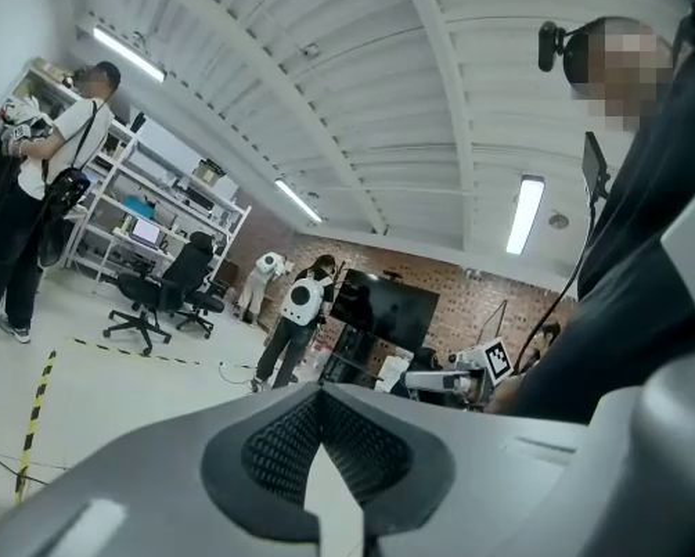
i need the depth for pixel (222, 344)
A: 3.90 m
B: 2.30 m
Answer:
B
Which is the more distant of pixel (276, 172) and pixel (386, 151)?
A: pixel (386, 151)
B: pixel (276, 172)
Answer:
B
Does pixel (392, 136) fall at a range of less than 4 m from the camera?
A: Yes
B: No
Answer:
A
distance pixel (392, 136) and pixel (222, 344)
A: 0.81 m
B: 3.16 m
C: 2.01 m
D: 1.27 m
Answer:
B
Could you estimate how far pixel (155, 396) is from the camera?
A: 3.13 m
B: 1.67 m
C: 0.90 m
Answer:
C
